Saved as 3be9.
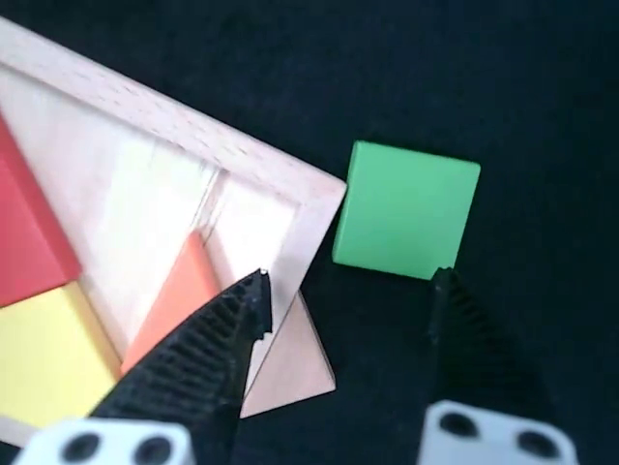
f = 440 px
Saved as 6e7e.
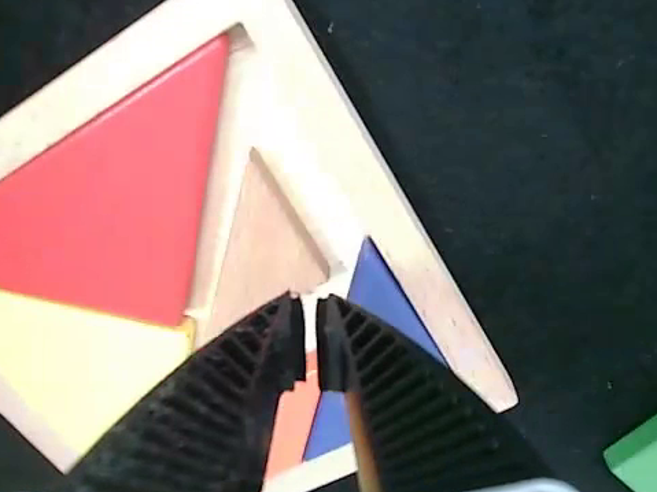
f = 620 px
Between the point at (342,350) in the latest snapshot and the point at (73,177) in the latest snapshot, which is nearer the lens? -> point at (342,350) in the latest snapshot
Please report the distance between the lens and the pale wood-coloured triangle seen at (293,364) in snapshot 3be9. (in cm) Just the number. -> 14
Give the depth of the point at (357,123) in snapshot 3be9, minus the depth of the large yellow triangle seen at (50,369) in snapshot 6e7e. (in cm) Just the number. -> -4
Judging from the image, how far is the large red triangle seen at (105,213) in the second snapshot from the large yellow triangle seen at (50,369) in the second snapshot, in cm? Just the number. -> 5
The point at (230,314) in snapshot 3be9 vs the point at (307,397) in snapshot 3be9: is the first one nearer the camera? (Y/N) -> Y.
